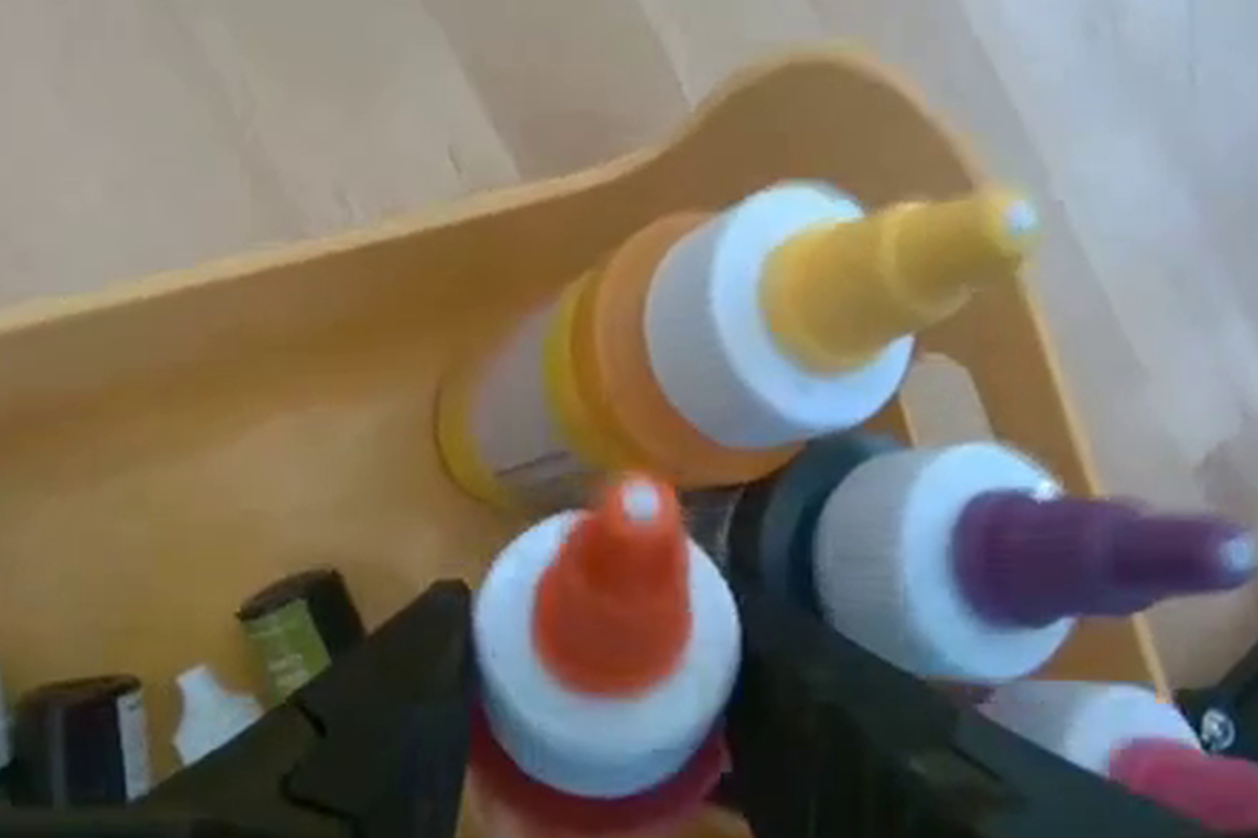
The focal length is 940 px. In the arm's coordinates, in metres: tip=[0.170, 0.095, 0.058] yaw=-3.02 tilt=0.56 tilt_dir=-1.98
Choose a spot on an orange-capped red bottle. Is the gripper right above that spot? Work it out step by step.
Orange-capped red bottle: at (601, 630)
Where the gripper would land: (602, 644)
Offset right in the image ≈ -0.013 m
Offset up in the image ≈ 0.003 m
Image right, in the arm's axes = (cos(yaw), sin(yaw)) = (cos(-3.02), sin(-3.02)) = (-0.993, -0.121)
Image up, in the arm's axes = (-sin(yaw), cos(yaw)) = (0.121, -0.993)
Move = offset right · image right + offset up · image up = -0.013 · (-0.993, -0.121) + 0.003 · (0.121, -0.993) = (0.013, -0.001) m
Goal = tip + move = (0.170, 0.095) + (0.013, -0.001) = (0.183, 0.094) m
Distance to move = √(0.013² + (-0.001)²) = 0.013 m
Lined up (within 0.02 m)? 0.013 < 0.02, so yes
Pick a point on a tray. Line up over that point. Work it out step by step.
Tray: at (175, 290)
Where the gripper would land: (602, 644)
Offset right in the image ≈ -0.049 m
Offset up in the image ≈ 0.042 m
Image right, in the arm's axes = (cos(yaw), sin(yaw)) = (cos(-3.02), sin(-3.02)) = (-0.993, -0.121)
Image up, in the arm's axes = (-sin(yaw), cos(yaw)) = (0.121, -0.993)
Move = offset right · image right + offset up · image up = -0.049 · (-0.993, -0.121) + 0.042 · (0.121, -0.993) = (0.054, -0.036) m
Goal = tip + move = (0.170, 0.095) + (0.054, -0.036) = (0.224, 0.059) m
Distance to move = √(0.054² + (-0.036)²) = 0.065 m
Already lined up (within 0.02 m)? 0.065 ≥ 0.02, so no
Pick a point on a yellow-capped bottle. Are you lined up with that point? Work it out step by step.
Yellow-capped bottle: at (801, 301)
Where the gripper would land: (602, 644)
Offset right in the image ≈ 0.012 m
Offset up in the image ≈ 0.036 m
Image right, in the arm's axes = (cos(yaw), sin(yaw)) = (cos(-3.02), sin(-3.02)) = (-0.993, -0.121)
Image up, in the arm's axes = (-sin(yaw), cos(yaw)) = (0.121, -0.993)
Move = offset right · image right + offset up · image up = 0.012 · (-0.993, -0.121) + 0.036 · (0.121, -0.993) = (-0.008, -0.037) m
Goal = tip + move = (0.170, 0.095) + (-0.008, -0.037) = (0.162, 0.058) m
Distance to move = √((-0.008)² + (-0.037)²) = 0.038 m
Lined up (within 0.02 m)? 0.038 ≥ 0.02, so no
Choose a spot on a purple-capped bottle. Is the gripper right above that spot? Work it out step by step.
Purple-capped bottle: at (1030, 556)
Where the gripper would land: (602, 644)
Offset right in the image ≈ 0.031 m
Offset up in the image ≈ 0.009 m
Image right, in the arm's axes = (cos(yaw), sin(yaw)) = (cos(-3.02), sin(-3.02)) = (-0.993, -0.121)
Image up, in the arm's axes = (-sin(yaw), cos(yaw)) = (0.121, -0.993)
Move = offset right · image right + offset up · image up = 0.031 · (-0.993, -0.121) + 0.009 · (0.121, -0.993) = (-0.030, -0.013) m
Goal = tip + move = (0.170, 0.095) + (-0.030, -0.013) = (0.140, 0.082) m
Distance to move = √((-0.030)² + (-0.013)²) = 0.033 m
Lined up (within 0.02 m)? 0.033 ≥ 0.02, so no
